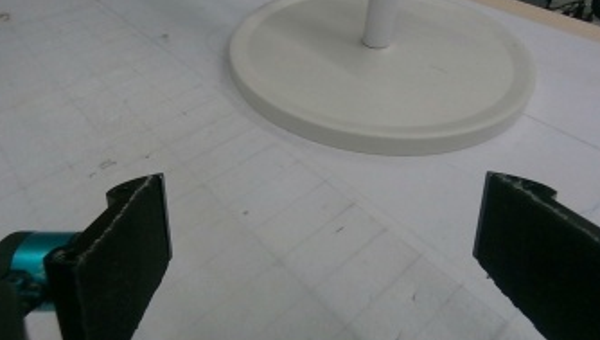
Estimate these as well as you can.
Query: distance from camera to pixel (x=26, y=110)? (in centimetres) No need to be exact.
Result: 24 centimetres
Query: Quick one: depth of pixel (x=405, y=94)? (in centimetres) No need to be exact.
Result: 24 centimetres
Query: Checking: how far is pixel (x=554, y=123) from pixel (x=26, y=110)? (in centimetres) No need to be exact.
Result: 32 centimetres
Query: Would you say pixel (x=390, y=159) lies more than 9 centimetres from where the camera is?
Result: Yes
Query: Quick one: pixel (x=176, y=87) or pixel (x=555, y=184), which is farther out from the camera?
Result: Pixel (x=176, y=87)
Query: Compute the depth of pixel (x=554, y=123) in camera coordinates. (in centimetres) No need to be exact.
Result: 24 centimetres
Query: What is the true 3D distance from pixel (x=405, y=94) to pixel (x=555, y=184)? (in centimetres) No need to be exact.
Result: 9 centimetres
Query: Estimate the camera's range to pixel (x=247, y=67). (in centimetres) No need to be exact.
Result: 25 centimetres
